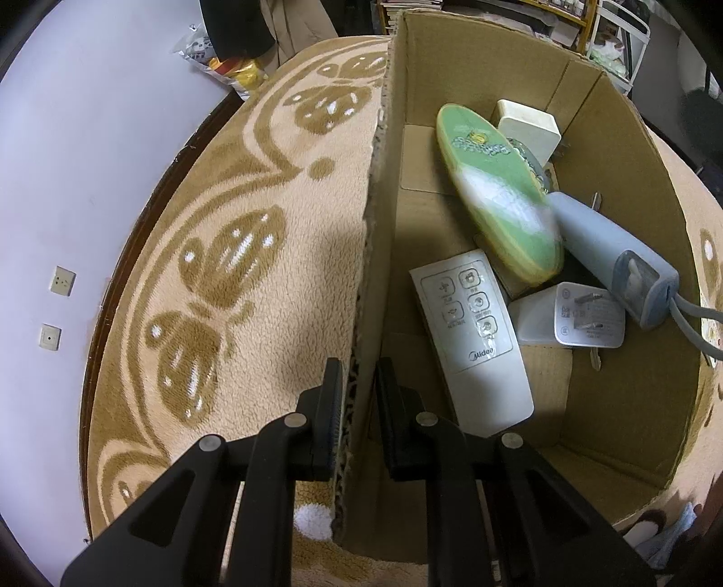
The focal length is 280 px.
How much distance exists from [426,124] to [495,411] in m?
0.211

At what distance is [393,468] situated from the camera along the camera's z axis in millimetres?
63

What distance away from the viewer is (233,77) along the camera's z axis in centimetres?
67.7

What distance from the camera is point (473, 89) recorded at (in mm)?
144

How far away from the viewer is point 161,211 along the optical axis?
824 mm

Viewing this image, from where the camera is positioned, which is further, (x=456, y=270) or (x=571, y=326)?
(x=456, y=270)

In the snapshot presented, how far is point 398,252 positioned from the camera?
173mm

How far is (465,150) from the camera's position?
134mm

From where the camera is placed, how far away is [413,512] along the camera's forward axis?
0.125 m

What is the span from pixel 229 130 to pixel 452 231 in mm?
289

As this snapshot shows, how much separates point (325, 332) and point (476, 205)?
0.117m

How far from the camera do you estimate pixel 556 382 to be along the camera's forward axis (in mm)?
142

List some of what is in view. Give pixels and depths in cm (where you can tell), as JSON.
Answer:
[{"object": "white plug adapter", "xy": [583, 315], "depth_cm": 9.6}, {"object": "white Midea remote control", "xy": [470, 334], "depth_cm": 14.2}, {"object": "open brown cardboard box", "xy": [610, 189]}]

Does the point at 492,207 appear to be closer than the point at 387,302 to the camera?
Yes

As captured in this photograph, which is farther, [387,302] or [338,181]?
[338,181]

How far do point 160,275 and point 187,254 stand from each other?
0.133 ft

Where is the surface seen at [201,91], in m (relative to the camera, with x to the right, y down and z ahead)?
(-0.591, -0.768, 0.718)

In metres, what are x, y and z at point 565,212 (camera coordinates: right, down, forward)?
(0.123, -0.049, 0.126)
